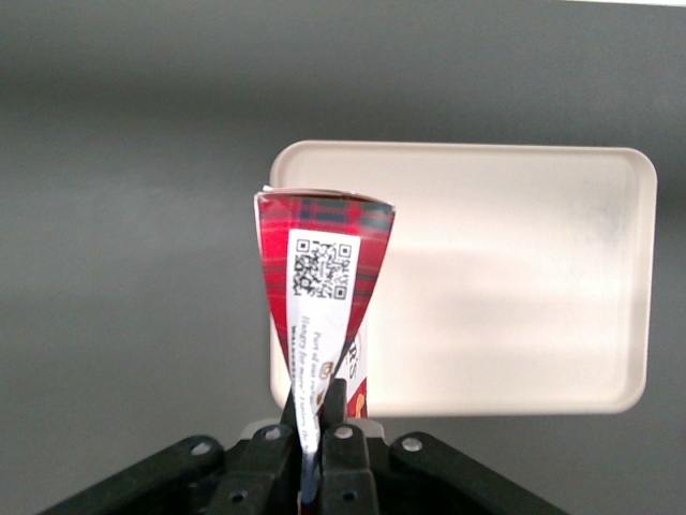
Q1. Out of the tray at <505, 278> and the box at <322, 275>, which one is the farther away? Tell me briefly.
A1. The tray is further away.

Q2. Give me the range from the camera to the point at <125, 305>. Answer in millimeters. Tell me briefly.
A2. Maybe 406 mm.

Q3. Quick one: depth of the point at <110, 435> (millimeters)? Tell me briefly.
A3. The depth is 414 mm.

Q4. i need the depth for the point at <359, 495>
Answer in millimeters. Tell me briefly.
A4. The camera is 84 mm from the point at <359, 495>.

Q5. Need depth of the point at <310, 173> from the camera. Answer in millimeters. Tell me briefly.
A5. It's about 403 mm away.

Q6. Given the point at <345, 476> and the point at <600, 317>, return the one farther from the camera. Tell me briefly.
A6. The point at <600, 317> is the more distant one.

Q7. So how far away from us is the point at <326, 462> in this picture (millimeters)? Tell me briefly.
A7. That's 100 mm.

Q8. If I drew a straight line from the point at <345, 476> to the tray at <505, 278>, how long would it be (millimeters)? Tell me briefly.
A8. 363 mm

